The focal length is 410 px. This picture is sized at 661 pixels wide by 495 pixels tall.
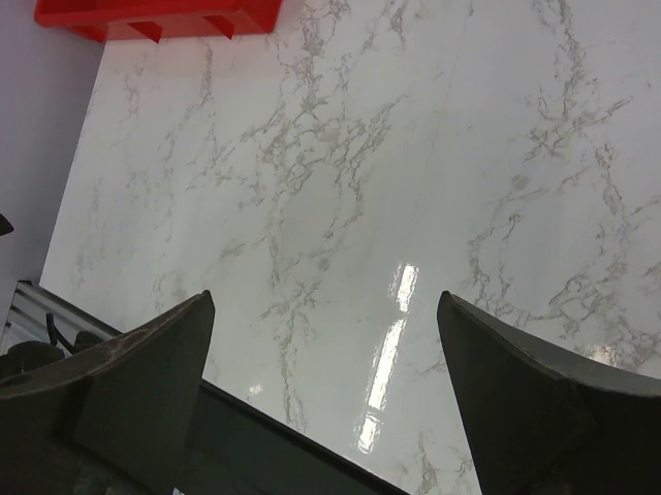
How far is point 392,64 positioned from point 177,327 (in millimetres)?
371

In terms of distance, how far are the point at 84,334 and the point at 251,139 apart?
0.373 metres

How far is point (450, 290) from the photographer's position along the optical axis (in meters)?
0.349

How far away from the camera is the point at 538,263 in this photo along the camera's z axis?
319mm

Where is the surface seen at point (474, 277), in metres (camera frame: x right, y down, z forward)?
(0.123, 0.025, 0.341)

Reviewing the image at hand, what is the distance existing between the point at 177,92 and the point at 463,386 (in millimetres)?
561

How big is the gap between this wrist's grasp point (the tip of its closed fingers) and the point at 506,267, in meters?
0.234

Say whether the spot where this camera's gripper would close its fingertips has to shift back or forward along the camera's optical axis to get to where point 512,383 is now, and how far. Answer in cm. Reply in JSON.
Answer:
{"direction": "back", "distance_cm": 5.8}

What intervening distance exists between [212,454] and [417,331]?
0.270 m

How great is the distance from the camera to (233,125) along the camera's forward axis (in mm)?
496

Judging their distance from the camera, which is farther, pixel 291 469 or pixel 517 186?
pixel 291 469

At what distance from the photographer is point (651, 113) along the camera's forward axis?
0.298 meters

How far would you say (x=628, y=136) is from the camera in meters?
0.302

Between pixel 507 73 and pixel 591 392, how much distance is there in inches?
13.97

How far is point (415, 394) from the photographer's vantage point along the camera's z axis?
352 mm

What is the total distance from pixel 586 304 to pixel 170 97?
1.803ft

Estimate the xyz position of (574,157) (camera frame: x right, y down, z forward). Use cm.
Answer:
(19.5, -7.3, 31.7)

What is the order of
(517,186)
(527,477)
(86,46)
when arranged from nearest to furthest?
1. (527,477)
2. (517,186)
3. (86,46)

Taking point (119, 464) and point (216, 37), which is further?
point (216, 37)

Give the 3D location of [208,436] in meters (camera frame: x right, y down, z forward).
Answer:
(-0.134, 0.210, 0.447)

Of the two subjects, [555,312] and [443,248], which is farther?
[443,248]

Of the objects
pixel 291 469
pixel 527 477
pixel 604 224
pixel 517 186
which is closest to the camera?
pixel 527 477

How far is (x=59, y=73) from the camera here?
0.661 m

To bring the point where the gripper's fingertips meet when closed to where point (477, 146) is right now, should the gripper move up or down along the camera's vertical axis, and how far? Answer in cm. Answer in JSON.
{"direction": "up", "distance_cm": 11.0}

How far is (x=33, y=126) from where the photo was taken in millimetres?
650

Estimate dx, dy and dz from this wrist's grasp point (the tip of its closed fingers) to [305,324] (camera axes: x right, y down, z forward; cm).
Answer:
(-2.2, 5.7, 26.3)

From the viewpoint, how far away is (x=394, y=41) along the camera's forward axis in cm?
40.7
